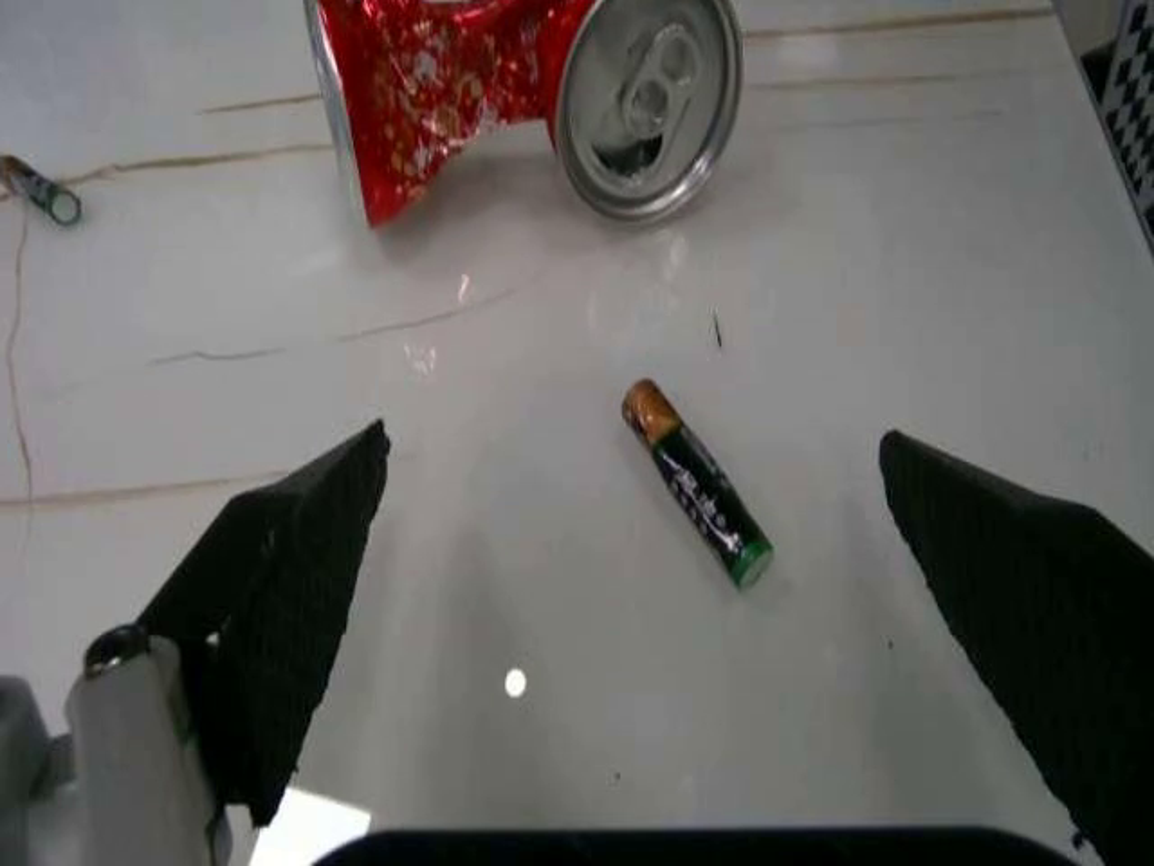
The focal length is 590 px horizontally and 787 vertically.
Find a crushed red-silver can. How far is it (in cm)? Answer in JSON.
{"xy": [522, 82], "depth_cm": 17.7}
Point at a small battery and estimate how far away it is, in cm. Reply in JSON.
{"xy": [700, 482], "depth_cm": 13.3}
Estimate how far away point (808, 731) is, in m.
0.114
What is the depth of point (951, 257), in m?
0.168
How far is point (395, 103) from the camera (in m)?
0.169
